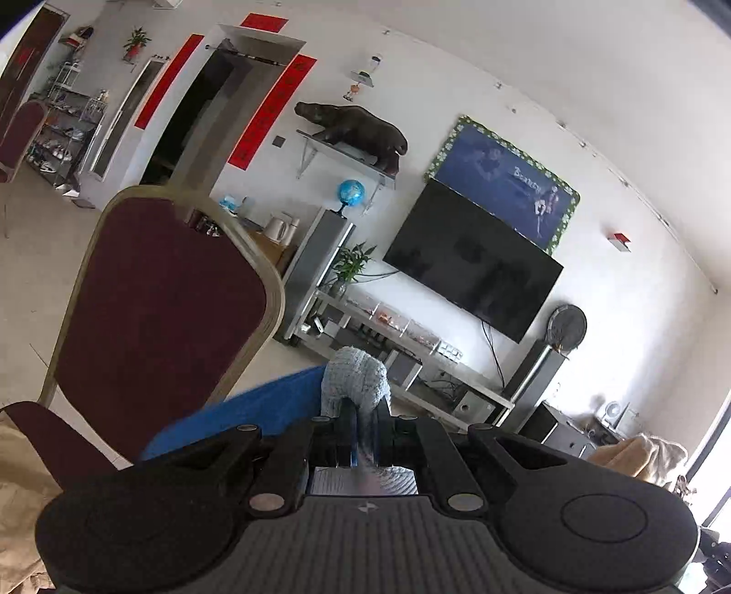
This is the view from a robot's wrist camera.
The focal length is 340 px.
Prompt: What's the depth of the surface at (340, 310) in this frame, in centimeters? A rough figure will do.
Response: 224 cm

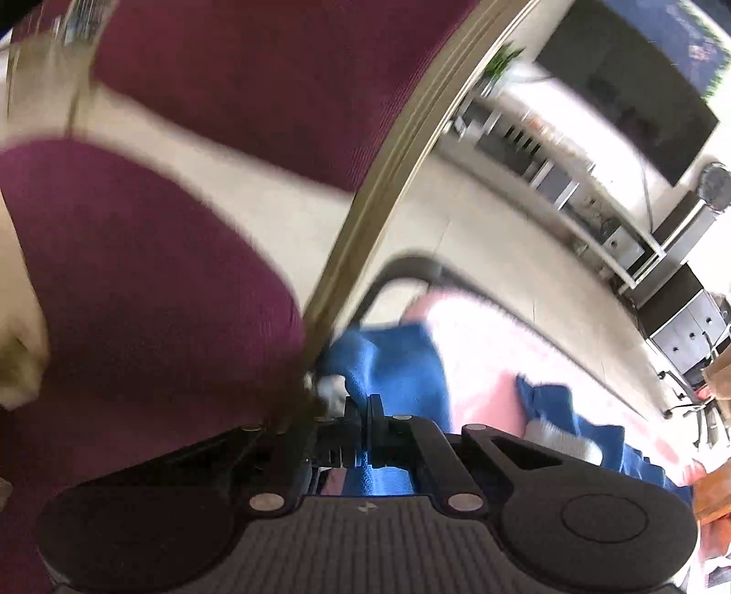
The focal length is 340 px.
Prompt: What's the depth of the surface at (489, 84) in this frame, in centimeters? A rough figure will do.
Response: 151 cm

